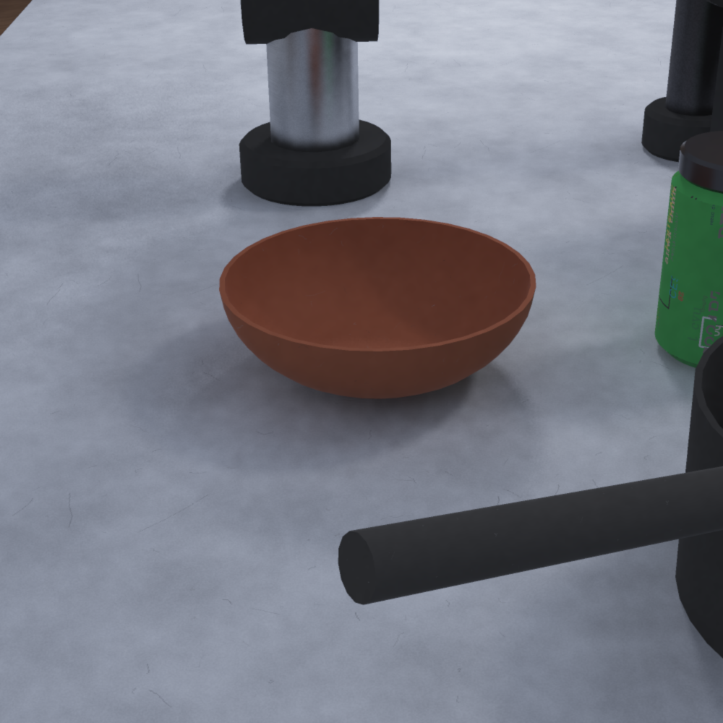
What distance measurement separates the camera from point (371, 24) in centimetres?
89.0

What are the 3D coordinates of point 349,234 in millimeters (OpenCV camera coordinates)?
(-7, -78, 772)

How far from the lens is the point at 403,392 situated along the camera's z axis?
0.652m

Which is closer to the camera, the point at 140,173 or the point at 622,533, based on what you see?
the point at 622,533

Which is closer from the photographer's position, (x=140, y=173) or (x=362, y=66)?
(x=140, y=173)

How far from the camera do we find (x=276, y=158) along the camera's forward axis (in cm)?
92.4

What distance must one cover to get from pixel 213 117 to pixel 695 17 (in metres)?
0.422

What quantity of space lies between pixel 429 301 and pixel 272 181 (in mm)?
222

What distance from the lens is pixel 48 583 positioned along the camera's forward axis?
55.0 cm

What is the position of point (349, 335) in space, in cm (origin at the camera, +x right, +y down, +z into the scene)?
(-0.7, -1.6, 74.4)

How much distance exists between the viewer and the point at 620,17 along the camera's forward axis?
1.426m

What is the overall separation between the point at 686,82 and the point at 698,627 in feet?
1.928

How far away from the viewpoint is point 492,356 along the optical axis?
65.8 cm

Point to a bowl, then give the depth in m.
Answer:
(377, 304), 0.766 m

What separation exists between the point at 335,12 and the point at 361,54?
0.431m

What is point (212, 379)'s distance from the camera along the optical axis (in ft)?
2.322

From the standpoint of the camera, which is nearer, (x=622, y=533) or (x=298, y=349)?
(x=622, y=533)

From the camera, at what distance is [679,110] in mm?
1002
